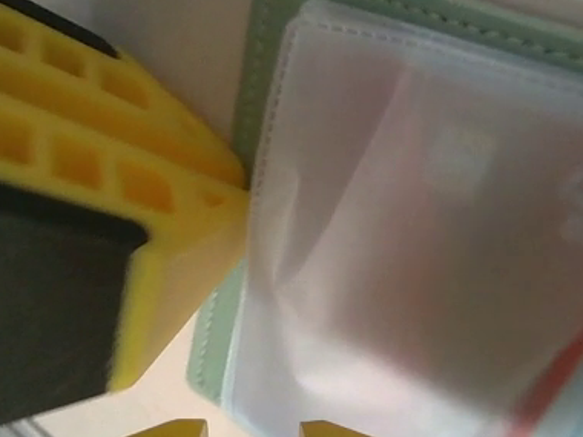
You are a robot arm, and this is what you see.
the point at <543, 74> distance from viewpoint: 0.08 m
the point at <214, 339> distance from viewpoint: 0.15 m
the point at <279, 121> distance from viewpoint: 0.11 m
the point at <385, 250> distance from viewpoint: 0.10 m
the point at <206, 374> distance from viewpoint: 0.16 m
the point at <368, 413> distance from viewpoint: 0.11 m
